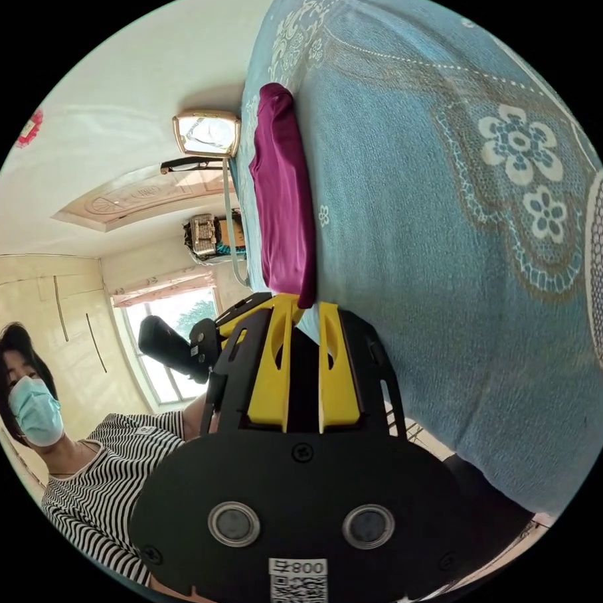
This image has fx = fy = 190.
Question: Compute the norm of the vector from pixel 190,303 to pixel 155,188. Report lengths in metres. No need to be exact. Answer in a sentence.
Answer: That's roughly 3.0 m.

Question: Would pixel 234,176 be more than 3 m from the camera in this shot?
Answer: No

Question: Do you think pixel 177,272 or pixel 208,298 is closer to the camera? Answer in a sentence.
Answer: I'd say pixel 177,272.

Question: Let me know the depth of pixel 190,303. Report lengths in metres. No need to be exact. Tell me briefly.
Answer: Approximately 4.2 m.

